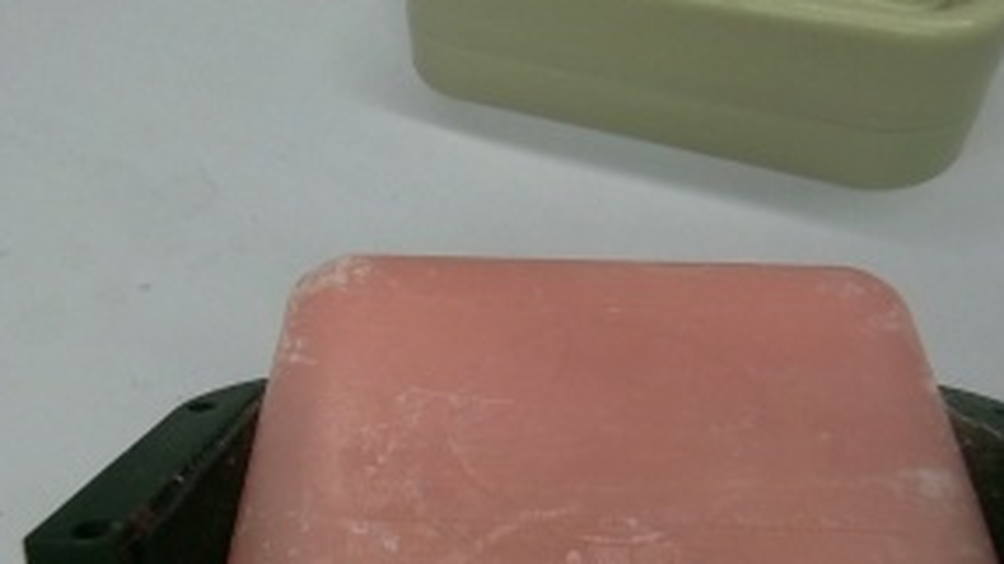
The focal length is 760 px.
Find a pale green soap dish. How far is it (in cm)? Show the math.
Position in the image: (732, 57)
Opposite edges: (428, 82), (988, 82)
Apparent size = 988 - 428 = 560 px
True size ≈ 11.2 cm
Depth = focal length × true size / apparent size = 760 × 11.2 / 560 = 15.2 cm
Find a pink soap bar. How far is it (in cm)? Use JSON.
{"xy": [620, 492], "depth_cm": 7.3}
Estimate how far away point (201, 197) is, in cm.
16.3
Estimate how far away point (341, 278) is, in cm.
8.9
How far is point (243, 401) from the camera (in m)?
0.087
